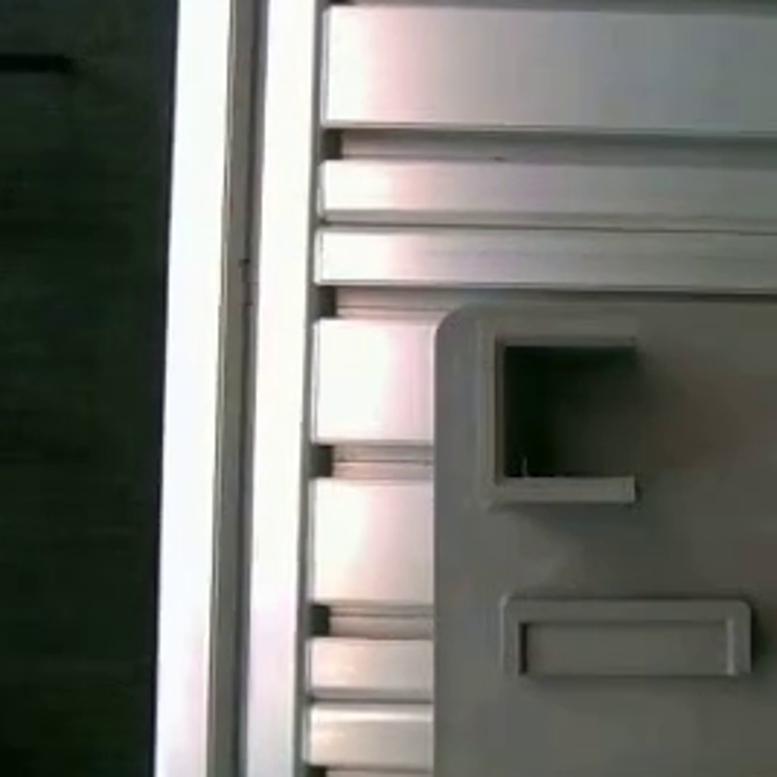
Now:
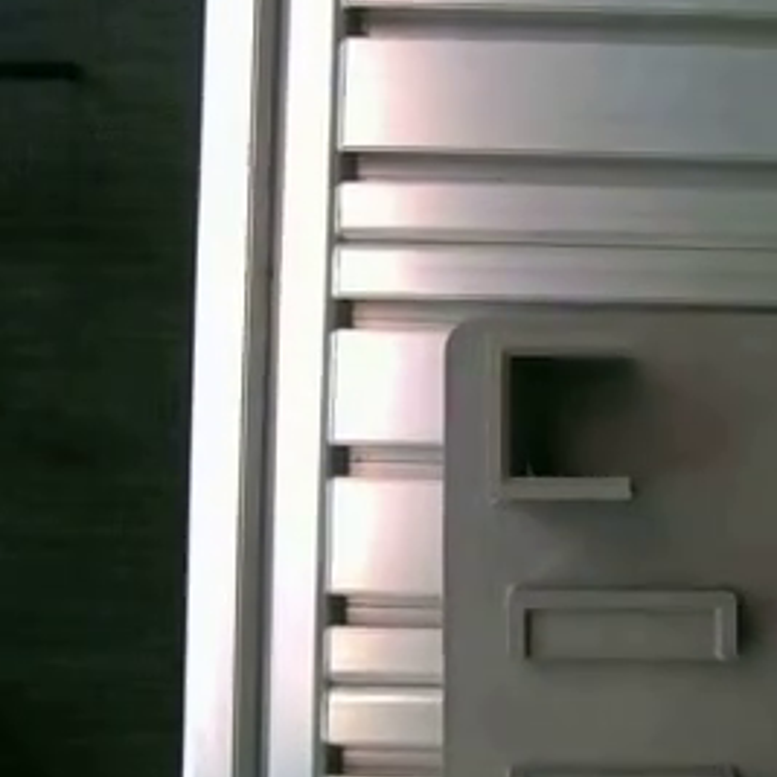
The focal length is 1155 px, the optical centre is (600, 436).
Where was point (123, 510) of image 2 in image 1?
[115, 511]
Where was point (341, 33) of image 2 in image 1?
[324, 1]
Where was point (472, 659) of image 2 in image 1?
[463, 672]
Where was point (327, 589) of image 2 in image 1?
[309, 598]
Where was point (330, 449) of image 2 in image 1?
[312, 448]
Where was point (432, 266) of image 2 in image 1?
[421, 250]
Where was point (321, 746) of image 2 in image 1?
[302, 767]
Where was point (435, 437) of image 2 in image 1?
[425, 435]
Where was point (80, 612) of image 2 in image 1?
[70, 615]
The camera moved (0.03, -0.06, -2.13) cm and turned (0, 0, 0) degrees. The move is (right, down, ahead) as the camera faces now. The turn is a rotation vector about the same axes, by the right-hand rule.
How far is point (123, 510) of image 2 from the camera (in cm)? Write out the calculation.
In image 1: (115, 511)
Lens distortion: small
With the camera's turn undone = (115, 511) rotated by (0, 0, 0) degrees = (115, 511)
Parallax in x = 115 - 123 = -8 px, too small to triangulate
Depth ≈ 116.3 cm
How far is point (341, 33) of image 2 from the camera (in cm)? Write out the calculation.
In image 1: (324, 1)
Lens distortion: small
With the camera's turn undone = (324, 1) rotated by (0, 0, 0) degrees = (324, 1)
Parallax in y = 1 - 33 = -32 px
Pixels from centre = 1 - 436 = -435 px
Depth = (focal length × move down - pixels from centre × move ahead) / parallax = (1155 × (-0.06) - (-435) × (-2.13)) / (-32) = (-69.3 - 926.55) / (-32) = -995.85 / (-32) = 31.1 cm
